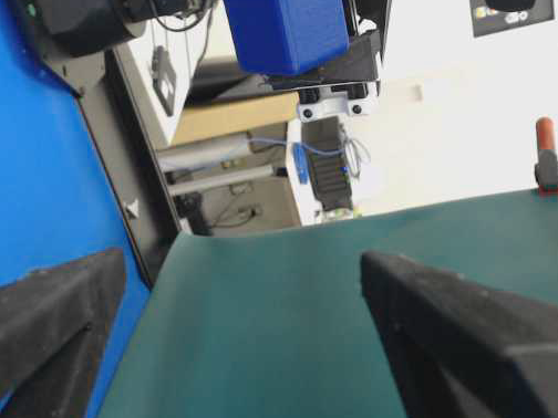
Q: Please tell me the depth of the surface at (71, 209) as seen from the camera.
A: The camera is 71.6 cm from the surface at (71, 209).
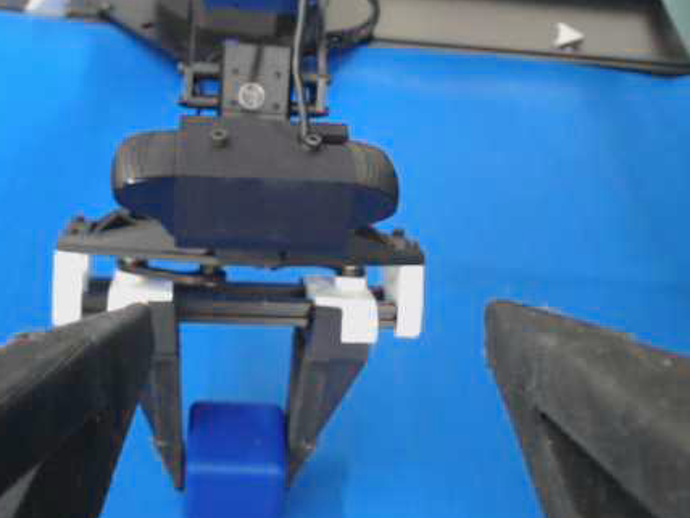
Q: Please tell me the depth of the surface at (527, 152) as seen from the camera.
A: The camera is 69.3 cm from the surface at (527, 152).
